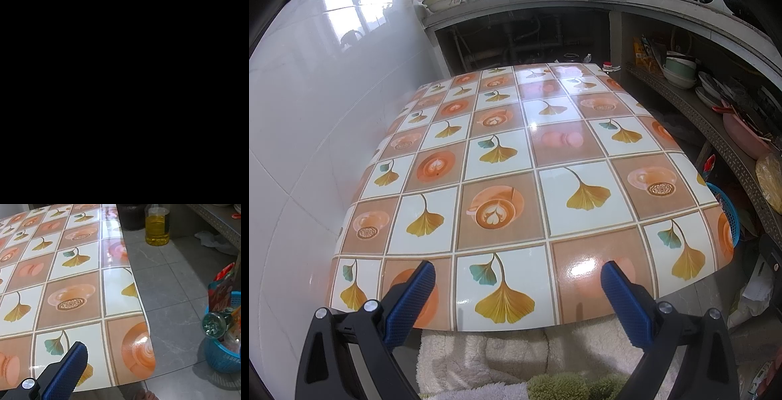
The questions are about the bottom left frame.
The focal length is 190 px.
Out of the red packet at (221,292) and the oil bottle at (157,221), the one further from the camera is the oil bottle.
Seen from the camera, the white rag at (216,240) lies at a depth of 106.0 centimeters.
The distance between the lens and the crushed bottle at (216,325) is 43.8 centimeters.
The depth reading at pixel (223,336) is 47.2 centimeters.
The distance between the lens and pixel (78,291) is 27.2 centimeters.
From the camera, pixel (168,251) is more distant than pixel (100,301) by 88.6 centimeters.
